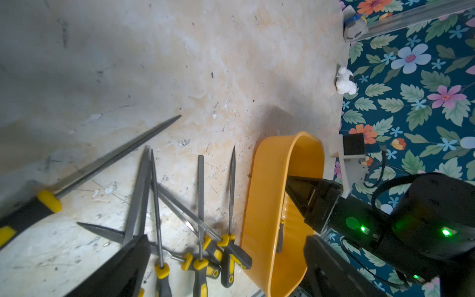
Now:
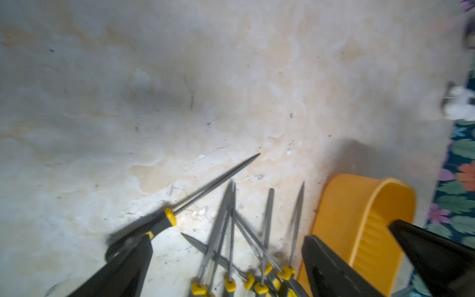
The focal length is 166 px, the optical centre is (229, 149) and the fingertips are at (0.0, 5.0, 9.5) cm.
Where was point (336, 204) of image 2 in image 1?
[264, 164]
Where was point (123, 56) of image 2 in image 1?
out of view
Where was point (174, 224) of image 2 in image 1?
[57, 211]
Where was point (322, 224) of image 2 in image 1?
[255, 186]
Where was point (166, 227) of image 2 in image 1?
[42, 217]
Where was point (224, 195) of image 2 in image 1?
[139, 166]
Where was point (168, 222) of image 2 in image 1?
[46, 210]
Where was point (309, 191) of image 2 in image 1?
[240, 156]
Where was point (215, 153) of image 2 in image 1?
[117, 113]
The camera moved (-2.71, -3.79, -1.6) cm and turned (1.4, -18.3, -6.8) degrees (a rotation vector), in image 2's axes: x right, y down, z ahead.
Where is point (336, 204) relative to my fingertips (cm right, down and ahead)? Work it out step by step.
In image 1: (264, 164)
Lens distortion: small, but non-square pixels can throw off triangulation
Depth ~ 23.8 cm
Right of the camera ~ 15.4 cm
Down from the camera ~ 7.4 cm
From the fingertips = (right, down, depth) - fingertips = (15.4, 7.4, 23.8) - (0.0, 5.0, 9.5) = (15.4, 2.4, 14.3) cm
If I closed now, would that point be between the fingertips? no
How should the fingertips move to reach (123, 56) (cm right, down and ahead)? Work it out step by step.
In image 1: out of view, so can't triangulate
Depth ~ 13.6 cm
Right of the camera ~ -8.7 cm
Down from the camera ~ -7.2 cm
From the fingertips = (right, down, depth) - fingertips = (-8.7, -7.2, 13.6) - (0.0, 5.0, 9.5) = (-8.7, -12.2, 4.1) cm
If I closed now, would that point be between the fingertips? no
